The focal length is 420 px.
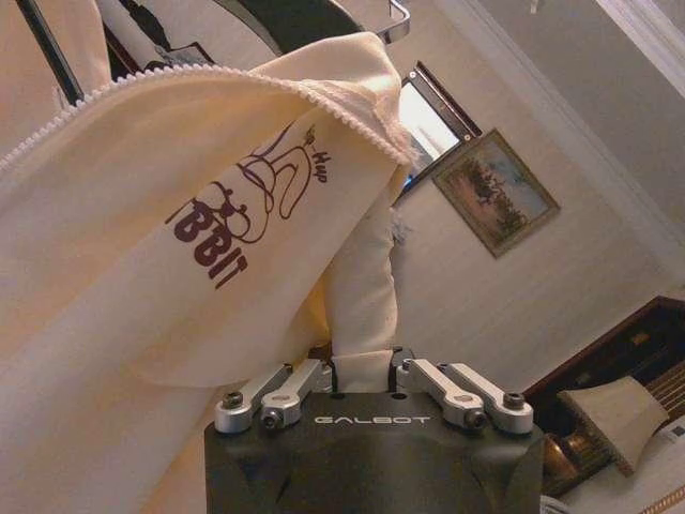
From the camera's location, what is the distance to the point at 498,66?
3270 mm

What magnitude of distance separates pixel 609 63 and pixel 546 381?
2.232 meters

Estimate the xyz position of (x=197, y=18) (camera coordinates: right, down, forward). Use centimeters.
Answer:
(-121.7, -209.7, 361.1)

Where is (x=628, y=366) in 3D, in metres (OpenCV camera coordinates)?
(2.100, 0.771, 2.994)

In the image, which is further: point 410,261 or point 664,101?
point 410,261

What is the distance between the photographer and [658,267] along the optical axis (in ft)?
10.425

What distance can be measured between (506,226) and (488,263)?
1.074 feet

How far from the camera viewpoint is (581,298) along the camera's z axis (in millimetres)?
3266

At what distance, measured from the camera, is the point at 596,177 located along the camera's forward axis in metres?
3.205

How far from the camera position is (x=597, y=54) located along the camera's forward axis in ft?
8.309

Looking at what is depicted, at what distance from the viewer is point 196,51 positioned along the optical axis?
350.6 cm

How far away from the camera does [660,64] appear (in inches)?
86.48

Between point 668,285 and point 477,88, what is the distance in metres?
2.103

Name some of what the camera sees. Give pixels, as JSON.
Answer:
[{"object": "cream garment", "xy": [162, 269]}]

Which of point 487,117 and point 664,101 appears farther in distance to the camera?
point 487,117

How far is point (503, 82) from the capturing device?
128.82 inches

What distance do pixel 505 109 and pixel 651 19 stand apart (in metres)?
1.165
